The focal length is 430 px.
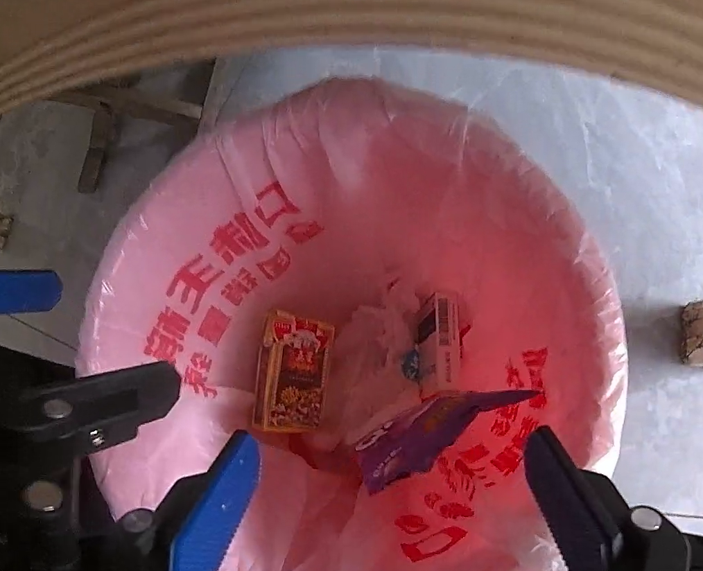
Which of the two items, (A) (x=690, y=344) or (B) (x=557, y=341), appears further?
(A) (x=690, y=344)

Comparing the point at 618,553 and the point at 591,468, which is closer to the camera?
the point at 618,553

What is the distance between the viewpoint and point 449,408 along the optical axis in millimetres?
213

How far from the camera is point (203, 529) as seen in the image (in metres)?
0.076

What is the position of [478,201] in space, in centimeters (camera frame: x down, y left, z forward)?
(-4.1, -5.9, 19.5)

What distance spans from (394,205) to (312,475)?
0.692 feet

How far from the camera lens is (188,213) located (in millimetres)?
225

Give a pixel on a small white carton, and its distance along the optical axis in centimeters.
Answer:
(441,338), 34.1 centimeters

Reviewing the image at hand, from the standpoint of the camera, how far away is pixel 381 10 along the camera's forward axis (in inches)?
3.60

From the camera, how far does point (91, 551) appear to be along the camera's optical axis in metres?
0.062

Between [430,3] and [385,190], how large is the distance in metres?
0.149

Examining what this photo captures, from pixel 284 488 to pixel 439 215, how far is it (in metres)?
0.206

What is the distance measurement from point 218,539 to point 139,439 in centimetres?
14.4

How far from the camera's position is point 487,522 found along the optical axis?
0.162 m

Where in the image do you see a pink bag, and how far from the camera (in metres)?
(175, 269), 0.240 metres

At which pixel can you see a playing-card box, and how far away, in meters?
(292,380), 0.320 meters

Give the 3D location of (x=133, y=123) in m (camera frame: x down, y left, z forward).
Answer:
(-0.281, 0.374, 0.621)

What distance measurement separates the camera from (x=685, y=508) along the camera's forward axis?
1.004 ft

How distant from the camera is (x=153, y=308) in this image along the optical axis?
231 mm

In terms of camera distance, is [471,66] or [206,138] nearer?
[206,138]

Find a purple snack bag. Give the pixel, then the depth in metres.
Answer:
(424,435), 0.209 metres
